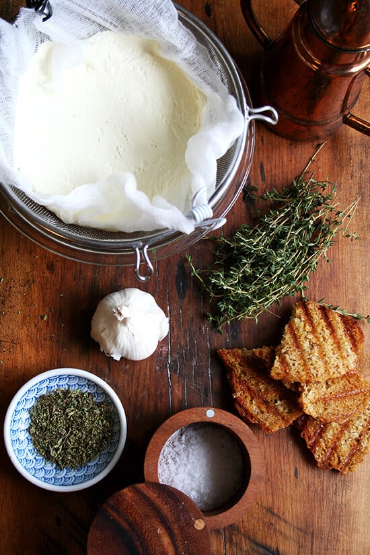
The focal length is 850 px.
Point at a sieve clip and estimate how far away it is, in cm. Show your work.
Position in the image: (204, 215)
Opposite edges: (193, 197), (214, 229)
Span in pixels = √((214 − 193)² + (229 − 197)²) = 38 px
True span ≈ 2.5 cm
Depth = focal length × true span ÷ span in pixels = 850 × 2.5 ÷ 38 = 55.9 cm
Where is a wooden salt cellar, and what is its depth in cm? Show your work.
Position in the image: (246, 449)
Opposite edges: (169, 418), (255, 500)
Span in pixels = √((255 − 169)² + (500 − 418)²) = 119 px
True span ≈ 8.8 cm
Depth = focal length × true span ÷ span in pixels = 850 × 8.8 ÷ 119 = 62.9 cm
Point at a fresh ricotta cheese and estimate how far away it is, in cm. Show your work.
Position in the image: (105, 117)
Opposite edges: (17, 113), (201, 121)
Span in pixels = √((201 − 17)² + (121 − 113)²) = 184 px
True span ≈ 13.3 cm
Depth = focal length × true span ÷ span in pixels = 850 × 13.3 ÷ 184 = 61.4 cm
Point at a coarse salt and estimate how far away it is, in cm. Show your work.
Position in the image: (202, 464)
Opposite edges: (170, 436), (235, 492)
Span in pixels = √((235 − 170)² + (492 − 436)²) = 86 px
True span ≈ 6.6 cm
Depth = focal length × true span ÷ span in pixels = 850 × 6.6 ÷ 86 = 65.2 cm
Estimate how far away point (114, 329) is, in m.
0.640
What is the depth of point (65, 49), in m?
0.605
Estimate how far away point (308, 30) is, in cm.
59.4
